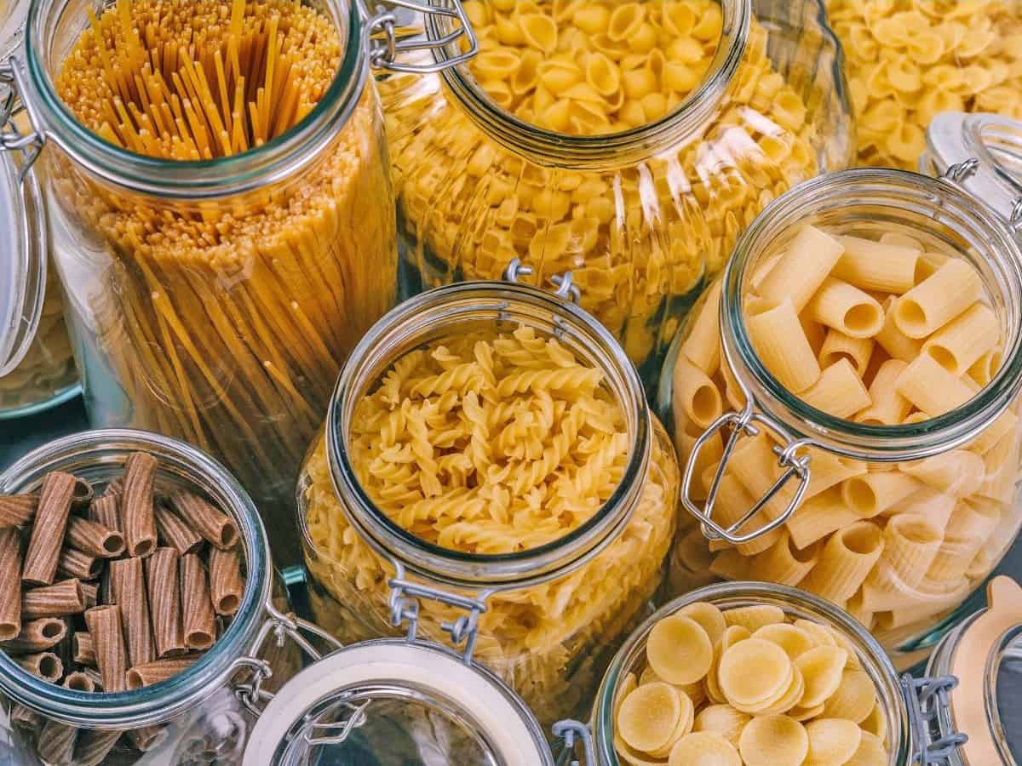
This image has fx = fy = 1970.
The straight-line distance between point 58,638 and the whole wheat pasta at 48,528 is 1.7 inches.
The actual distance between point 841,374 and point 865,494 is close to 1.8 inches.
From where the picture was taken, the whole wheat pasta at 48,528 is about 28.2 inches away.
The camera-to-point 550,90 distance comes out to 32.2 inches.
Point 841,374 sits 29.0 inches from the camera.
